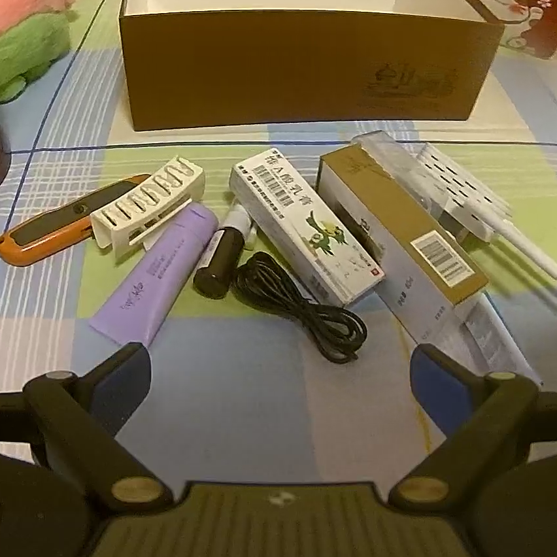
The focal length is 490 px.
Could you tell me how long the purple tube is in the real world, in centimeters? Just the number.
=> 11.2
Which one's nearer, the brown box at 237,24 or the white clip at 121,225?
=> white clip
